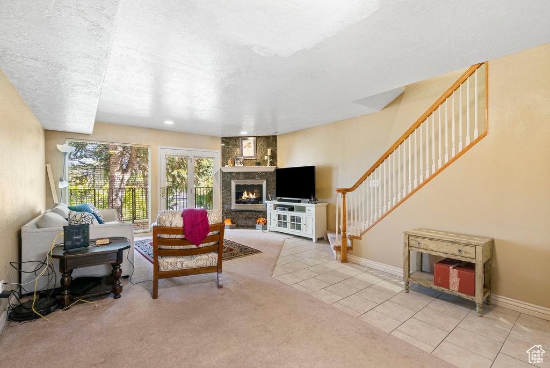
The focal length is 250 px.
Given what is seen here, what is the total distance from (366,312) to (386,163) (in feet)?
8.06

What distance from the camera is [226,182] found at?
702 centimetres

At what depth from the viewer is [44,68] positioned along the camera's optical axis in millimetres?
2139

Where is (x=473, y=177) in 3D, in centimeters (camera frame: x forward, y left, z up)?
(274, -216, 7)

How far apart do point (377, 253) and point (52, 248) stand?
13.0 ft

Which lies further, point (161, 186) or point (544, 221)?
point (161, 186)

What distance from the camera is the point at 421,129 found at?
11.3ft

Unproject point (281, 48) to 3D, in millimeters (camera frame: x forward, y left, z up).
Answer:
(2396, -59, 1288)

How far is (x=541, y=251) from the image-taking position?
2.35 meters

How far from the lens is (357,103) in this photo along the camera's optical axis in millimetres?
4238

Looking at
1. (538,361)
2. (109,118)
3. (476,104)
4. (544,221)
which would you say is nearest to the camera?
(538,361)

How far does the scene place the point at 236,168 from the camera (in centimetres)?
692

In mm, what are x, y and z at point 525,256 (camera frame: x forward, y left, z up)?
(2434, -2412, -702)

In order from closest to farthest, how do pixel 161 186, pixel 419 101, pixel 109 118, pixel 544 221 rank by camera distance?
1. pixel 544 221
2. pixel 419 101
3. pixel 109 118
4. pixel 161 186

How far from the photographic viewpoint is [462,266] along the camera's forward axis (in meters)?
2.65

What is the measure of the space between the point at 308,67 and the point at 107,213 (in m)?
4.93

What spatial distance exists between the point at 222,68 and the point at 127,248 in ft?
7.43

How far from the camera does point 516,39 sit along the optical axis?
7.36 feet

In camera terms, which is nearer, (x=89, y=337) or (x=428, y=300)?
(x=89, y=337)

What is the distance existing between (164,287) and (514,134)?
4149mm

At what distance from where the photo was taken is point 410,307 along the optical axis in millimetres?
2564

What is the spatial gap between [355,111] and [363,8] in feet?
10.0

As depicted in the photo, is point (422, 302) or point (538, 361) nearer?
point (538, 361)
